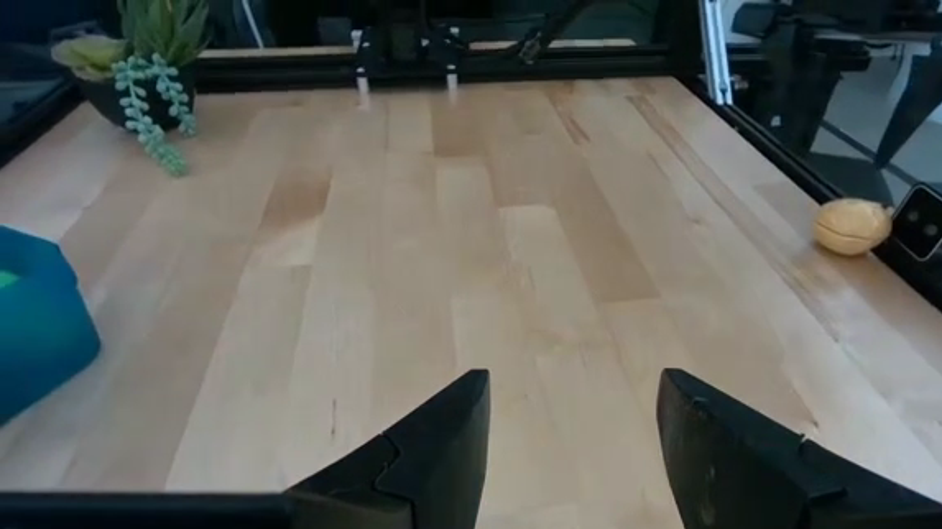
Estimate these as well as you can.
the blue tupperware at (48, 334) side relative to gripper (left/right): left
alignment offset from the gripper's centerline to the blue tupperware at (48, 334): left by 26.1 centimeters, down by 5.4 centimeters
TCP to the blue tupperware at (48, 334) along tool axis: 15.4 centimeters
